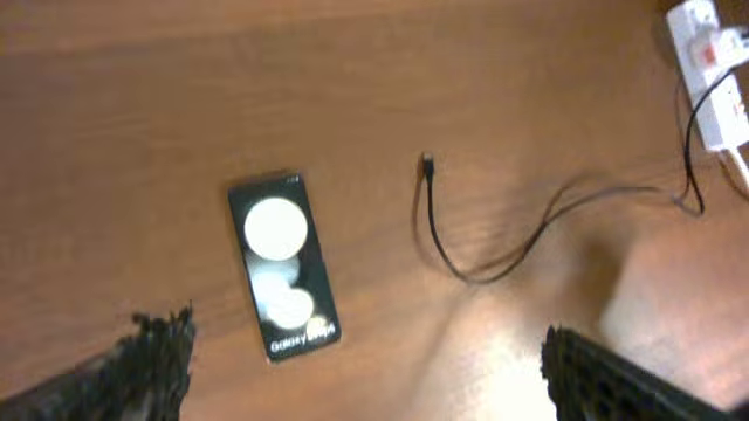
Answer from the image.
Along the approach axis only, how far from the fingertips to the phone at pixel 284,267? approx. 22.4 cm
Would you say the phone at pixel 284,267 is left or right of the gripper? left
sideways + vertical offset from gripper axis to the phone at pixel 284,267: 8.4 cm left, 13.0 cm down
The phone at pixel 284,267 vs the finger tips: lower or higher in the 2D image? higher
